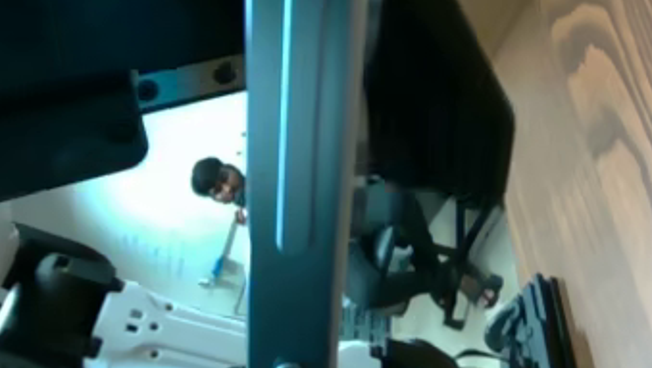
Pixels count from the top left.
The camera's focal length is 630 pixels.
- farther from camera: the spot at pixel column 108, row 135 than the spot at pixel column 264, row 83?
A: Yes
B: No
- A: Yes
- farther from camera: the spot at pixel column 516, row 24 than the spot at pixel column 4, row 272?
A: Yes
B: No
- A: Yes
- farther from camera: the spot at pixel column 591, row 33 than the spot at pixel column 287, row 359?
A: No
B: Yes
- B: Yes
